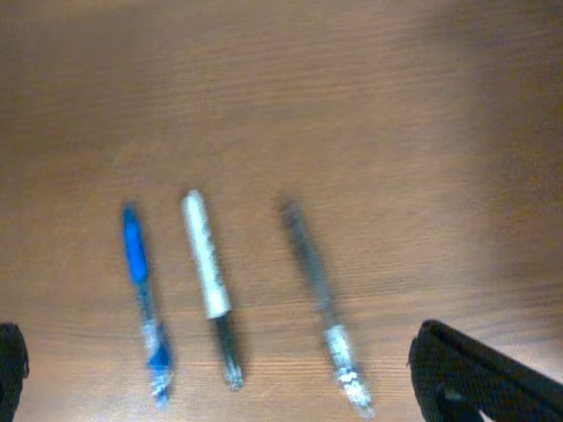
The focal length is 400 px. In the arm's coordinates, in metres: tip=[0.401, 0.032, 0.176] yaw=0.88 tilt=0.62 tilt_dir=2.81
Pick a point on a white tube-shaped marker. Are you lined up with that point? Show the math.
White tube-shaped marker: at (204, 249)
Spot straight below the gripper: (288, 283)
Error right in the image ≈ -0.057 m
Error up in the image ≈ 0.022 m
Image right, in the arm's axes = (cos(yaw), sin(yaw)) = (cos(0.88), sin(0.88)) = (0.637, 0.771)
Image up, in the arm's axes = (-sin(yaw), cos(yaw)) = (-0.771, 0.637)
Move = error right * image right + error up * image up = -0.057 * (0.637, 0.771) + 0.022 * (-0.771, 0.637) = (-0.053, -0.030) m
Goal = tip + move = (0.401, 0.032) + (-0.053, -0.030) = (0.348, 0.002) m
Distance to move = sqrt((-0.053)^2 + (-0.030)^2) = 0.061 m
Lined up (within 0.02 m)? 0.061 >= 0.02, so no
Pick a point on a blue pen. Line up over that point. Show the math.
Blue pen: at (157, 346)
Spot straight below the gripper: (288, 283)
Error right in the image ≈ -0.092 m
Error up in the image ≈ -0.047 m
Image right, in the arm's axes = (cos(yaw), sin(yaw)) = (cos(0.88), sin(0.88)) = (0.637, 0.771)
Image up, in the arm's axes = (-sin(yaw), cos(yaw)) = (-0.771, 0.637)
Move = error right * image right + error up * image up = -0.092 * (0.637, 0.771) + (-0.047) * (-0.771, 0.637) = (-0.022, -0.101) m
Goal = tip + move = (0.401, 0.032) + (-0.022, -0.101) = (0.379, -0.069) m
Distance to move = sqrt((-0.022)^2 + (-0.101)^2) = 0.103 m
Lined up before moving (within 0.02 m)? 0.103 >= 0.02, so no
